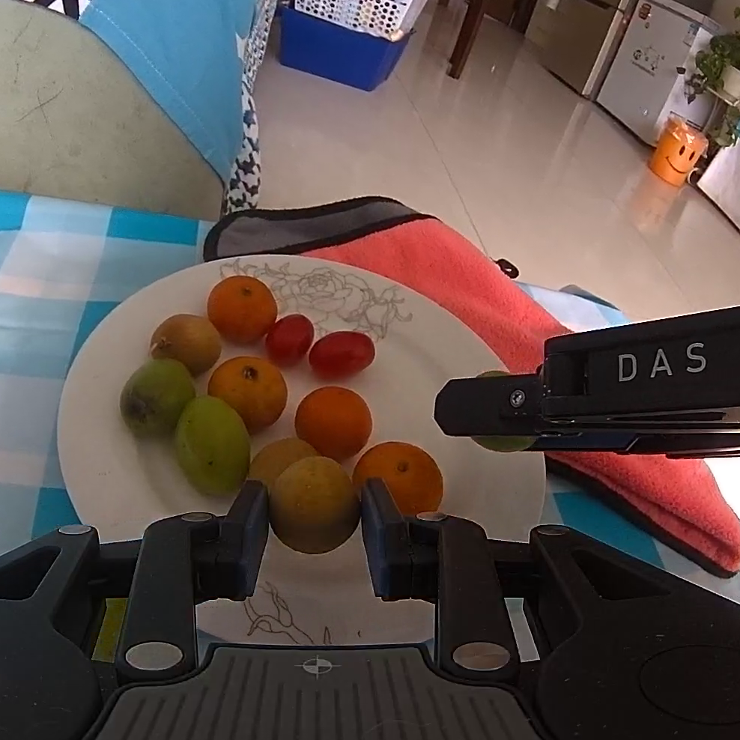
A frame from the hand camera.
Q: For my lab report, what is the width of the green fruit at pixel column 212, row 434, in cm? Leave out the unit.
A: 2.6
Q: Quick check: how far is the white plate at pixel column 124, row 481 from the green fruit at pixel column 212, row 434, in cm? Leave out the unit.
A: 3.8
